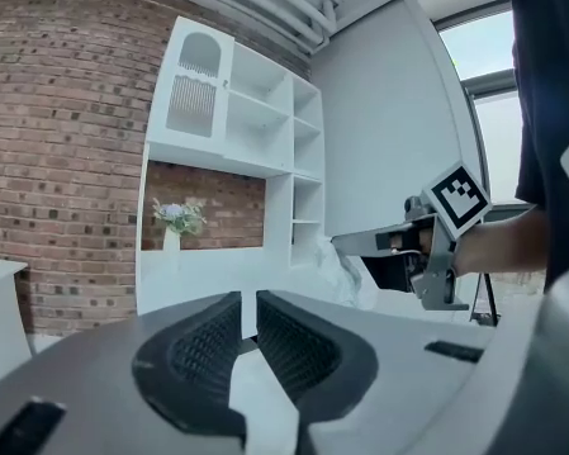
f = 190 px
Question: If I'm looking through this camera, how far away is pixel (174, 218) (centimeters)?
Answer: 69.8 cm.

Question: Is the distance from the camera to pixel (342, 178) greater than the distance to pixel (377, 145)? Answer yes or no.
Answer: Yes.

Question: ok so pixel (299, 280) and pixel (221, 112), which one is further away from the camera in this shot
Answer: Pixel (299, 280).

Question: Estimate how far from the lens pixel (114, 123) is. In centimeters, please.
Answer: 60.3 cm.

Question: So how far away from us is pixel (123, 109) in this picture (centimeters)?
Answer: 61.7 cm.

